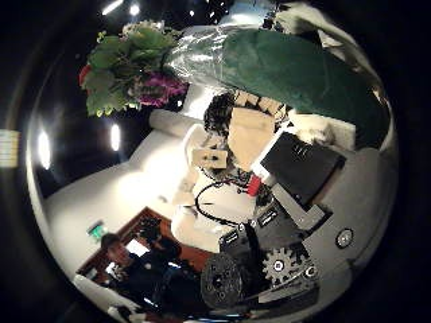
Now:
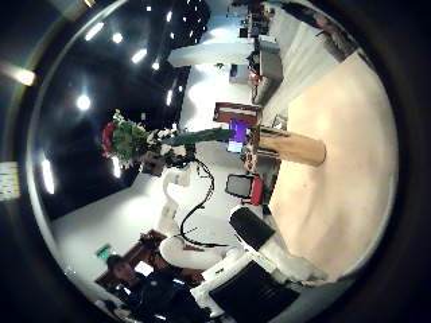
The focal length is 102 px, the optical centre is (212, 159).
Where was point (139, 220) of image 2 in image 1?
[133, 197]
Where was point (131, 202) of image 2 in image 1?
[125, 178]
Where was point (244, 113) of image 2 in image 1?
hidden
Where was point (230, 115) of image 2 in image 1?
hidden
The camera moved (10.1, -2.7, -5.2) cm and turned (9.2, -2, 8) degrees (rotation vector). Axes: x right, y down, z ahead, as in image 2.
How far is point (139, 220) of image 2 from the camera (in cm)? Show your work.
Same point in image 1: (133, 197)
Lens distortion: too large to triangulate
Depth by eye ≈ 154.5 cm
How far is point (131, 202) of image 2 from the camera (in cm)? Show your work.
Same point in image 1: (125, 178)
Lens distortion: too large to triangulate
Depth by eye ≈ 196.2 cm
